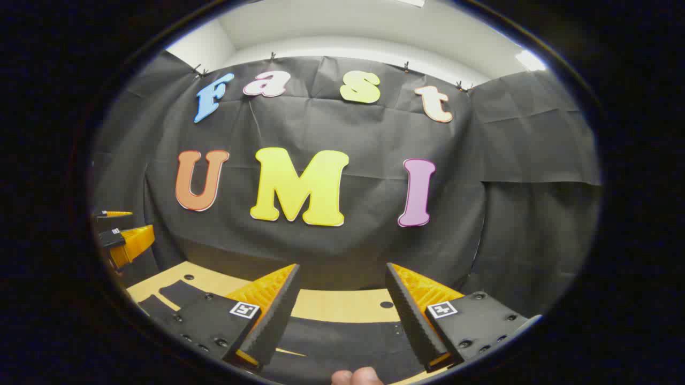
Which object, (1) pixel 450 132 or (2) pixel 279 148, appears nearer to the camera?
(2) pixel 279 148

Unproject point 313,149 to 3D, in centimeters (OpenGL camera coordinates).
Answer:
(-10.4, 18.9, -57.1)

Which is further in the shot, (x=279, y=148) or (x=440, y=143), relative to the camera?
(x=440, y=143)

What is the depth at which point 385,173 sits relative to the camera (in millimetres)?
606

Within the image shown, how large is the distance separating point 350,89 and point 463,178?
68.7 centimetres

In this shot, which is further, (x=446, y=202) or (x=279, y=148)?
(x=446, y=202)

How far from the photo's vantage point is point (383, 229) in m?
0.608

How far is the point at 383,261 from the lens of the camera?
62.6 cm

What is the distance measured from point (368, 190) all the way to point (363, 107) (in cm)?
39.3

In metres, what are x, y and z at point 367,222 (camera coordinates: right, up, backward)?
(0.085, -0.103, -0.593)

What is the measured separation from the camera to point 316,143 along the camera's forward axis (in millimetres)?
574

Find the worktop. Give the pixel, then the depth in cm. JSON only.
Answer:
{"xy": [342, 305], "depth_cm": 52.3}

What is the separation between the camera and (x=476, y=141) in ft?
2.144

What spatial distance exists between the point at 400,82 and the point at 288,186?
2.602 ft

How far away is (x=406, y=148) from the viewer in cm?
62.8

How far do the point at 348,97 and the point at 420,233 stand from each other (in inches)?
27.95

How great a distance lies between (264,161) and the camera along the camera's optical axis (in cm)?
54.3

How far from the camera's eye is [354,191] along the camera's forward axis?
587mm
